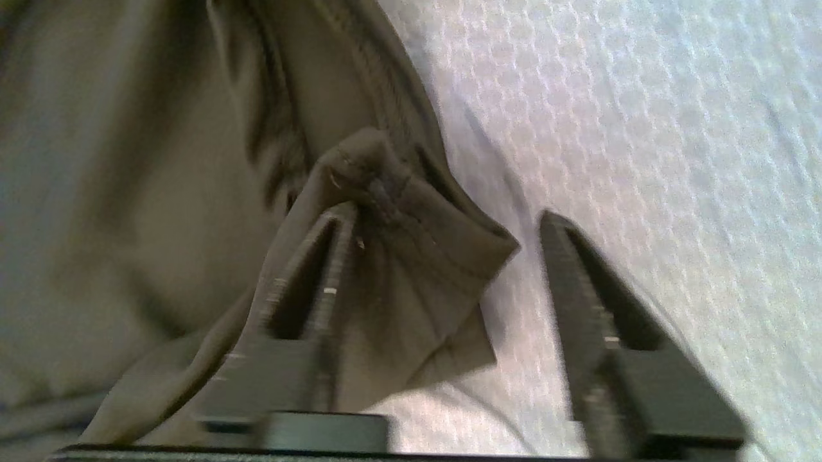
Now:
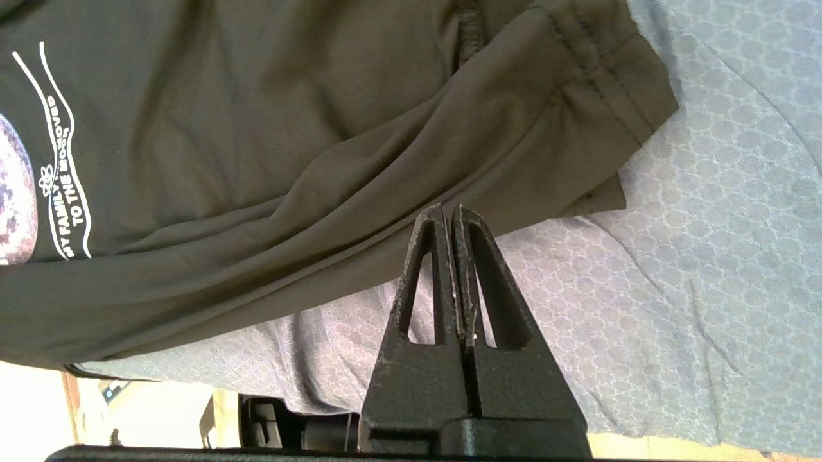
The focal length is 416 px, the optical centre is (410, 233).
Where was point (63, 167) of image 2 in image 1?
out of view
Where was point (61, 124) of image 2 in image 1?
out of view
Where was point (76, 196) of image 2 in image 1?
out of view
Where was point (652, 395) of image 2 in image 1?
out of view
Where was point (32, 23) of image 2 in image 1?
out of view
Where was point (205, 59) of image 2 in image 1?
out of view
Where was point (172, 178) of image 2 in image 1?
out of view
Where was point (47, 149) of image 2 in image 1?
out of view
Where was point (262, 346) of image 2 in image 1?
out of view
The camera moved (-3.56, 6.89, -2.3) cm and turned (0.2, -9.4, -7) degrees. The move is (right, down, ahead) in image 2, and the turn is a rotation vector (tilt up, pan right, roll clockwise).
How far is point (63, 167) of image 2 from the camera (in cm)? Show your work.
Match in image 1: out of view, so can't triangulate
Estimated depth ≈ 27.4 cm
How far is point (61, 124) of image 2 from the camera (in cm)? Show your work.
Match in image 1: out of view, so can't triangulate
Estimated depth ≈ 26.8 cm
